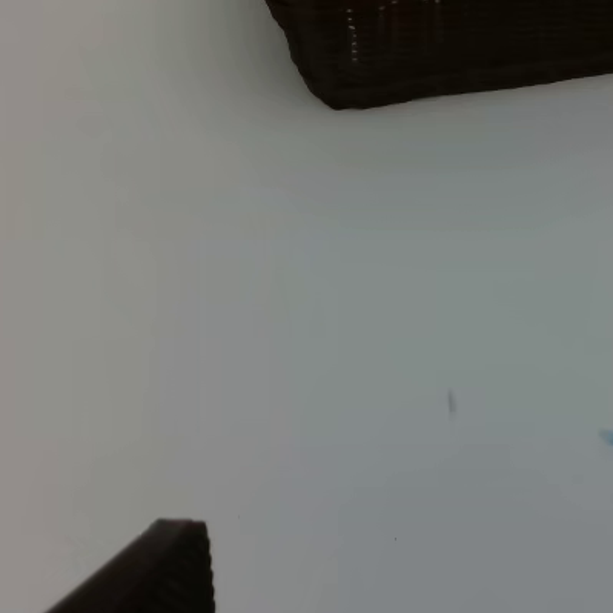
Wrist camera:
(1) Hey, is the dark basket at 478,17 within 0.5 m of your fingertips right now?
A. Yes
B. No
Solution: A
